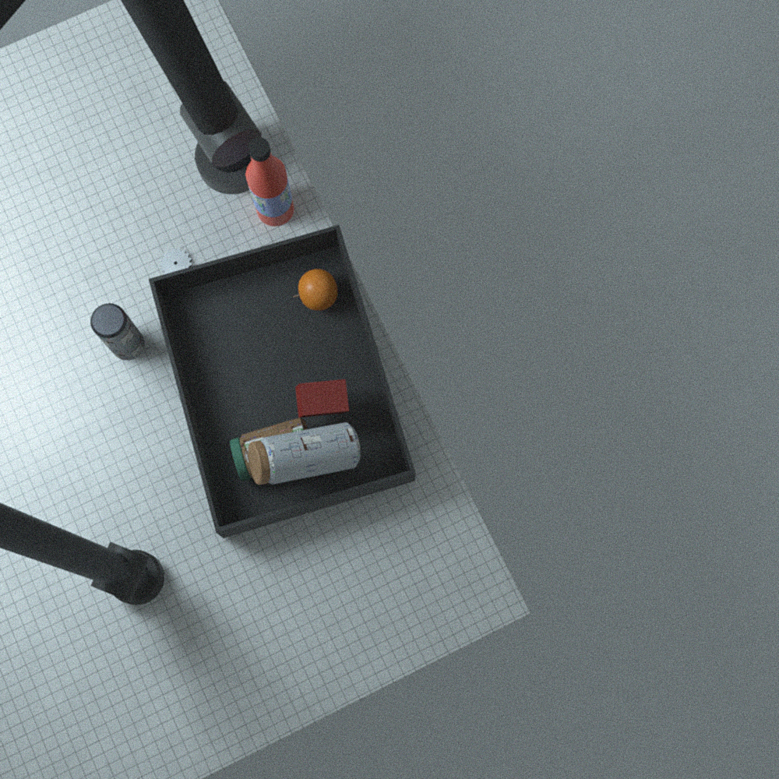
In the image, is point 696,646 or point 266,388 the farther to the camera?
point 696,646

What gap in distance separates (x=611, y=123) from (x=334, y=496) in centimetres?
143.0

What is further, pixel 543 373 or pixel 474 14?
pixel 474 14

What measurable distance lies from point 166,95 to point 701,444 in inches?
53.65

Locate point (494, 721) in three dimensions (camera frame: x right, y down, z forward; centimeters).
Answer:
(21.6, 68.5, 247.4)

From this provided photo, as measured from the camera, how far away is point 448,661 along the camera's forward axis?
2503 mm

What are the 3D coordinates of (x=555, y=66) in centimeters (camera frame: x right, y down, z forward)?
(39.0, -75.7, 281.5)

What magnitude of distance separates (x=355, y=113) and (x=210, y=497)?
133.6 cm

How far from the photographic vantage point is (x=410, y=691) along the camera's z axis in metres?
2.49

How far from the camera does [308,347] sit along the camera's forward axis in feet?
6.10

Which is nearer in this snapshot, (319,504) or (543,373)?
(319,504)

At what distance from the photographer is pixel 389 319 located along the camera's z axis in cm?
267.6

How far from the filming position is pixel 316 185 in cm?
275.1

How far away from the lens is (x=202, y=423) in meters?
1.83

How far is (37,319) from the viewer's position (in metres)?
1.88

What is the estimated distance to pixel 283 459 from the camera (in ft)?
5.50

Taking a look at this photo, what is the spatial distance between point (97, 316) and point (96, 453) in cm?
22.3
